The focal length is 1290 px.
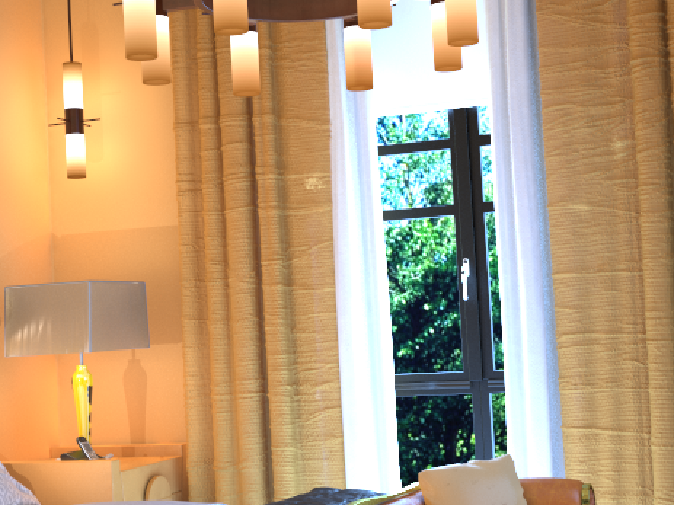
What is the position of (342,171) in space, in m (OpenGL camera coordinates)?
(0.03, 0.35, -5.54)

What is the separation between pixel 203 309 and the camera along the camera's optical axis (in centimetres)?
576

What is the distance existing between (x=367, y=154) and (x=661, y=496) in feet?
6.12

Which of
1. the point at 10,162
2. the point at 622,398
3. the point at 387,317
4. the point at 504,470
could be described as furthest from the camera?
the point at 10,162

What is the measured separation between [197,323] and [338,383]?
71 centimetres

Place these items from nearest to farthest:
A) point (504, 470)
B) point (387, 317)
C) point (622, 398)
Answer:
point (504, 470)
point (622, 398)
point (387, 317)

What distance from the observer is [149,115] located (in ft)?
19.9

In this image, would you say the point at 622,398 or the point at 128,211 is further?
the point at 128,211

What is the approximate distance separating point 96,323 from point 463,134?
1.80 metres

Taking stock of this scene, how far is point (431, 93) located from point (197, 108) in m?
1.06

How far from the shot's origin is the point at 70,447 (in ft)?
19.9

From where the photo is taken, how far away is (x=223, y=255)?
18.7 ft

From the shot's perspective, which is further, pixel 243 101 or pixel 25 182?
pixel 25 182

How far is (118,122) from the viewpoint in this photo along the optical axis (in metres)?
6.12

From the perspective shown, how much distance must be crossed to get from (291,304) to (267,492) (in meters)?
0.82

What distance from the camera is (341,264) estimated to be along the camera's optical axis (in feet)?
18.1

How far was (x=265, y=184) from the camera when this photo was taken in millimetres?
5621

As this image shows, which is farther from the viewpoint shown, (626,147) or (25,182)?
(25,182)

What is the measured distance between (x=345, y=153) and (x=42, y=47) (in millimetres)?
1735

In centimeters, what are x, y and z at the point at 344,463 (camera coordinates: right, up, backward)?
(3, -90, -552)

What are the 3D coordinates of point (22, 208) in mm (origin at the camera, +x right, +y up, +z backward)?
(-1460, 203, -6029)

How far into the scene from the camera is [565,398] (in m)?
5.19

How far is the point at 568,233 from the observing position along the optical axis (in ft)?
17.0
